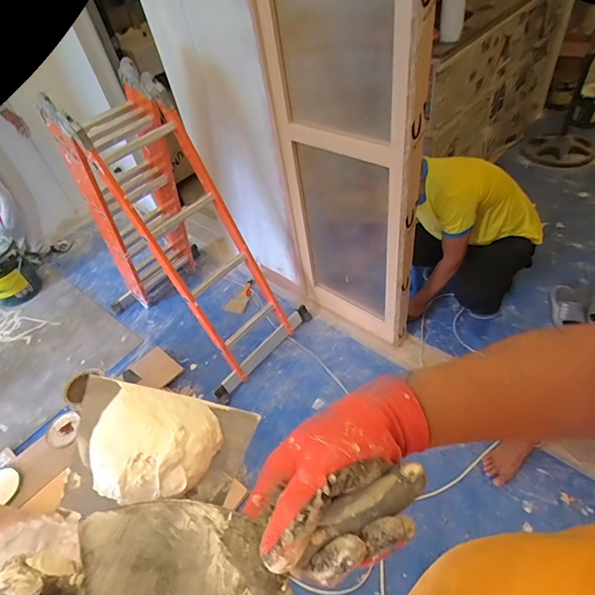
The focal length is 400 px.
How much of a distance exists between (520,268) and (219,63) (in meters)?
1.50

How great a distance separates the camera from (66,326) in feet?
6.69

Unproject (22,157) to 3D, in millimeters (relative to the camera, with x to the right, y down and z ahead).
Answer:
(-1478, -751, 2175)

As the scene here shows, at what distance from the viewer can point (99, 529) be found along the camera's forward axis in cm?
26.2

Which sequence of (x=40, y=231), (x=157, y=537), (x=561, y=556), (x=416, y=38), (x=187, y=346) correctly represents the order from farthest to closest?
(x=40, y=231)
(x=187, y=346)
(x=416, y=38)
(x=561, y=556)
(x=157, y=537)

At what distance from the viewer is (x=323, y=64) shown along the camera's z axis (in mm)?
1278

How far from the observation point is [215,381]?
1.75 meters

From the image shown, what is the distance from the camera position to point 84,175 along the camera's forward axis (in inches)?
53.12

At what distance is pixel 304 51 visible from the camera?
4.328ft

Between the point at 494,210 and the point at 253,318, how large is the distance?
1079 mm

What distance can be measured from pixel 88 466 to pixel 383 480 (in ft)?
0.73

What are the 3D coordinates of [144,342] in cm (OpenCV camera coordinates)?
(-74.3, 21.8, 195.9)

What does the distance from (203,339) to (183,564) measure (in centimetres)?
164.1

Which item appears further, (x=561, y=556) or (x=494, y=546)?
(x=494, y=546)

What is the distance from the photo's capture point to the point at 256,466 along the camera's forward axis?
4.830 feet

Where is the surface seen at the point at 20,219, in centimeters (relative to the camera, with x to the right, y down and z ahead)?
(-151.4, -42.8, 220.8)

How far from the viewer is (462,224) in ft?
5.03

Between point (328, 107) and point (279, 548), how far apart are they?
1.45m

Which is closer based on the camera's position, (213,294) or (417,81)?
(417,81)

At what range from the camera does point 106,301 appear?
7.077ft

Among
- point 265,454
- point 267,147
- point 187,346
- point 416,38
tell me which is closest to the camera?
point 416,38

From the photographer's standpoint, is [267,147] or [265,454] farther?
[265,454]

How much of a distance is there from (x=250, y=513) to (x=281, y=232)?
5.069 ft
